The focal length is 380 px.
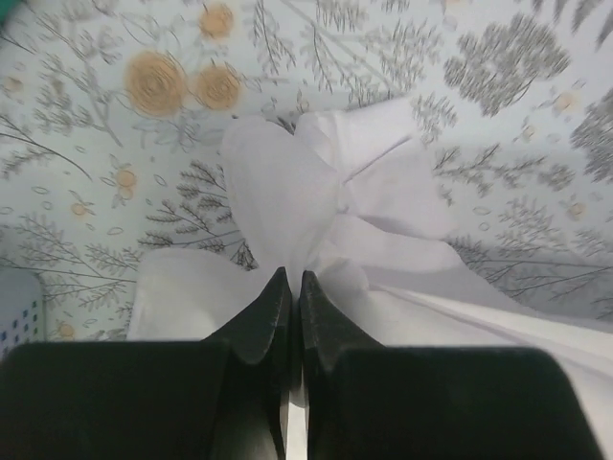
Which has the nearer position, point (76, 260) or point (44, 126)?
point (44, 126)

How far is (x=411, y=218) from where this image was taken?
0.835ft

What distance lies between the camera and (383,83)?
23.7 centimetres

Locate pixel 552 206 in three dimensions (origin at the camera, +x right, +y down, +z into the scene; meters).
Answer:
(0.172, -0.018, 0.253)

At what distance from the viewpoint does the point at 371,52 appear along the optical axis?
0.232m

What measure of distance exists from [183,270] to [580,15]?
0.299m

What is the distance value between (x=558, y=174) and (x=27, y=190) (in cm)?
36.4

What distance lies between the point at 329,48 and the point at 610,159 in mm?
198

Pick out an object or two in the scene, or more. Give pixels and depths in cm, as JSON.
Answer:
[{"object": "floral cover", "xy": [498, 87], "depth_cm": 23.5}]

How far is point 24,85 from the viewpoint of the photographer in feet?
0.798

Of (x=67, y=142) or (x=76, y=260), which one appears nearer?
(x=67, y=142)

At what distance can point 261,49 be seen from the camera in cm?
23.4

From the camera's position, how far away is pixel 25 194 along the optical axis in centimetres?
26.1

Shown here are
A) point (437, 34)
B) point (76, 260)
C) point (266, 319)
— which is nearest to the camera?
point (266, 319)

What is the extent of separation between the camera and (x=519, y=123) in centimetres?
24.0

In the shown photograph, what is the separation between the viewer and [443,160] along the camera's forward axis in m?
0.247

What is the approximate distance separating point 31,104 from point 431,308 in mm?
293

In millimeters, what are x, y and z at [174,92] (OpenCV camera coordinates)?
(-80, -91, 242)
